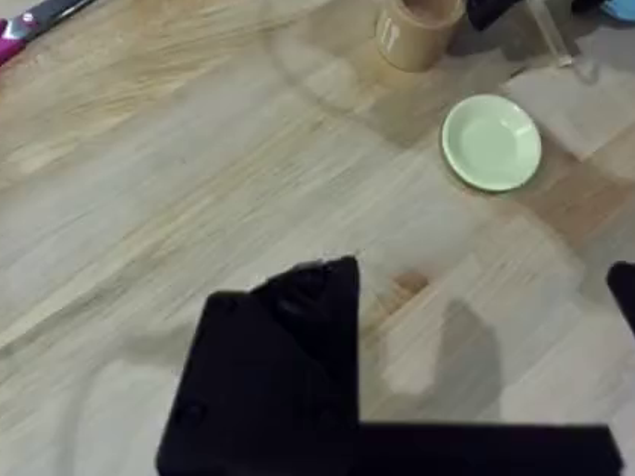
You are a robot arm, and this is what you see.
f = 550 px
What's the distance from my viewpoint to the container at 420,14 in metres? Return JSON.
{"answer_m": 0.410}
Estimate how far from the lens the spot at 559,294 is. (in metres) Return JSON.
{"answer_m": 0.401}
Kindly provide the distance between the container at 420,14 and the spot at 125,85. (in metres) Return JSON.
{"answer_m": 0.224}
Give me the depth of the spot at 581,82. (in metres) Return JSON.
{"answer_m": 0.448}
